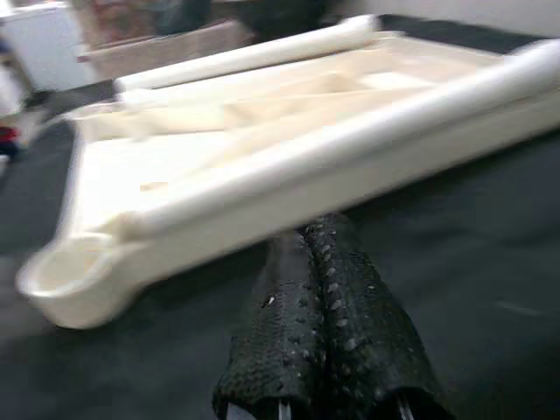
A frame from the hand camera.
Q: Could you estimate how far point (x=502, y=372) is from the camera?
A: Maybe 18.6 cm.
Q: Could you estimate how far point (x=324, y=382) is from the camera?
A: Maybe 5.7 cm.
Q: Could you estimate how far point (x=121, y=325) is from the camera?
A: Maybe 25.7 cm.
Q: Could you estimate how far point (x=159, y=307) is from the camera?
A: Maybe 26.0 cm.
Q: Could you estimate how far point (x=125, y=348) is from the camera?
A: Maybe 24.2 cm.
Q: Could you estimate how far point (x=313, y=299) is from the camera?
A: Maybe 6.5 cm.
